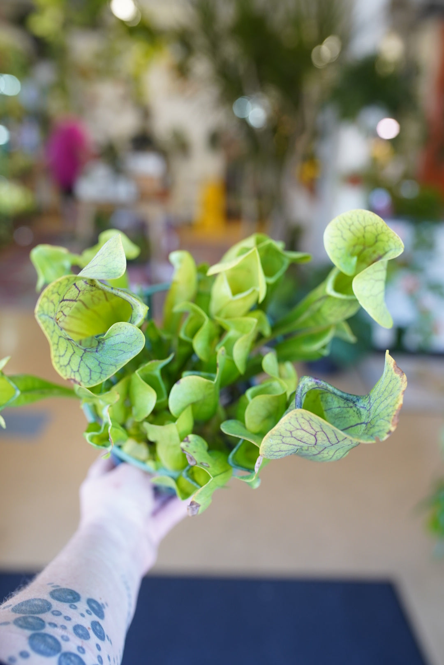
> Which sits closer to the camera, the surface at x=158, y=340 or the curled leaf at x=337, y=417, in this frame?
curled leaf at x=337, y=417
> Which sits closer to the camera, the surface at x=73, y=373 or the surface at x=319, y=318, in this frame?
surface at x=73, y=373
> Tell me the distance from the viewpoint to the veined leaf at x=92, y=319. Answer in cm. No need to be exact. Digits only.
43
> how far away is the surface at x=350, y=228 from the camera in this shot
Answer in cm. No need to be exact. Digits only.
42
